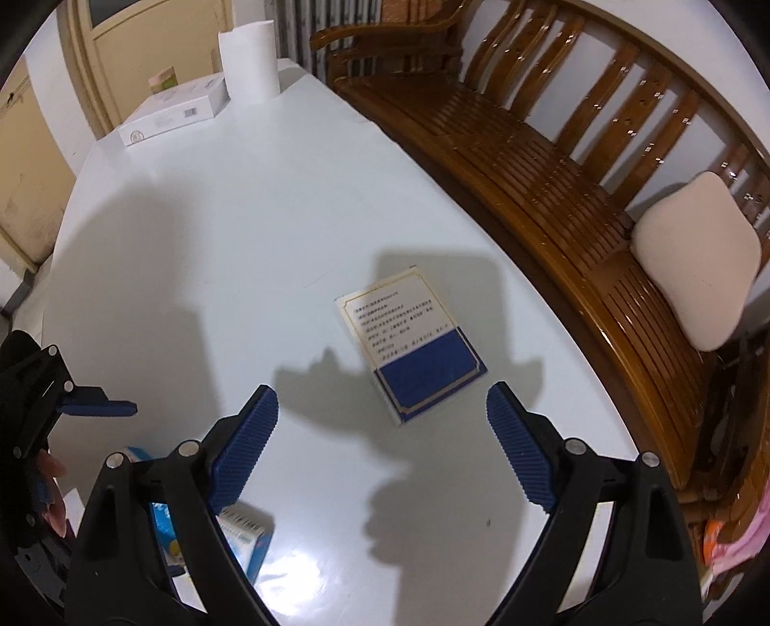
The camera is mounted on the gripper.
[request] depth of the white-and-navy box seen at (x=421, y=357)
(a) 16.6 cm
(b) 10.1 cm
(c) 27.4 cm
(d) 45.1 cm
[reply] a
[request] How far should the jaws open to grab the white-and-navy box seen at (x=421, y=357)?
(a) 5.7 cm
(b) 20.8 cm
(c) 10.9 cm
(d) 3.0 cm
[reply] a
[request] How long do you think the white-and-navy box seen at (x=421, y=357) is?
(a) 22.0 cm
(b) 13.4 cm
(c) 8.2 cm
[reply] c
